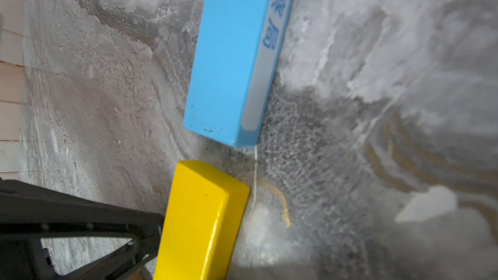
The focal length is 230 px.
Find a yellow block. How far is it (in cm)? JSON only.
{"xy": [208, 198], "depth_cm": 8.1}
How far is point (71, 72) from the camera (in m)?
0.209
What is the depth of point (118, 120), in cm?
15.5
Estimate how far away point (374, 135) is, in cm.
6.3
